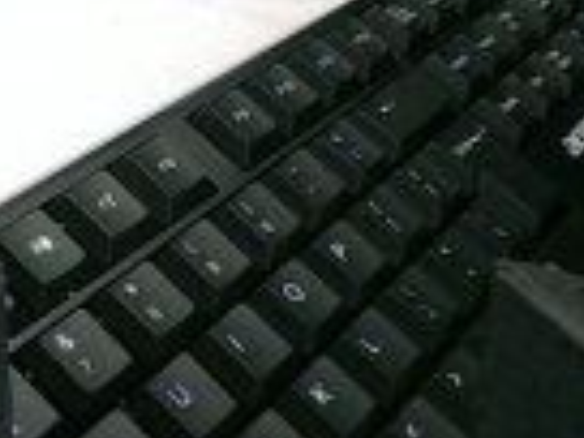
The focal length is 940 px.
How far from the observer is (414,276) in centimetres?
21.4

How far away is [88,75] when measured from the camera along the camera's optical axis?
247 millimetres

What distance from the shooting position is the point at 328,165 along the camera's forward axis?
22.9cm

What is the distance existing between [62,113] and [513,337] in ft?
0.531

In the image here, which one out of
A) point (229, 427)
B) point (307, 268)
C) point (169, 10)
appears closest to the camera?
point (229, 427)

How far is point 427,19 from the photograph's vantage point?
0.937 feet

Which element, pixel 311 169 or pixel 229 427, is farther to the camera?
pixel 311 169

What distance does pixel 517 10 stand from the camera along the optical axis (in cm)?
31.0

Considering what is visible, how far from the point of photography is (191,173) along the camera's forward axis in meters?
0.205

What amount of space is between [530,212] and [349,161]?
0.165 feet

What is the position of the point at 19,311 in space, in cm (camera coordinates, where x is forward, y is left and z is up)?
(16.8, 5.1, -1.7)

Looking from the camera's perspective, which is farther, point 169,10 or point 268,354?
point 169,10

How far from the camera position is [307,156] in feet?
0.734

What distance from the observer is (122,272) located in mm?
185

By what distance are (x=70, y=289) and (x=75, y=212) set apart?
0.017 metres

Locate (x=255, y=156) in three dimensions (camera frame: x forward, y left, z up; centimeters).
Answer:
(22.0, 0.9, 1.4)

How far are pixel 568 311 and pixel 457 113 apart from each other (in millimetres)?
181

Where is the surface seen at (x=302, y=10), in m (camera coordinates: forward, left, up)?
(0.303, -0.002, 0.066)

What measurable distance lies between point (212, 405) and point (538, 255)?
0.104 meters

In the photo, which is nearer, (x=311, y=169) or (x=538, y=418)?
(x=538, y=418)

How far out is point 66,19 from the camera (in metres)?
0.258

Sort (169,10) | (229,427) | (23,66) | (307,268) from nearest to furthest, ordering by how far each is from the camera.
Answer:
1. (229,427)
2. (307,268)
3. (23,66)
4. (169,10)

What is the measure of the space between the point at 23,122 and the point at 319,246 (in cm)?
8.1
